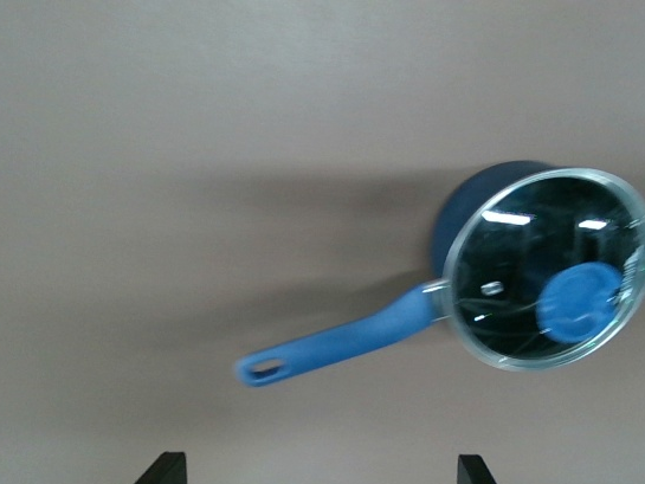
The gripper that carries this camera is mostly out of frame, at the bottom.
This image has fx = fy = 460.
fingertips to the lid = 0.255 metres
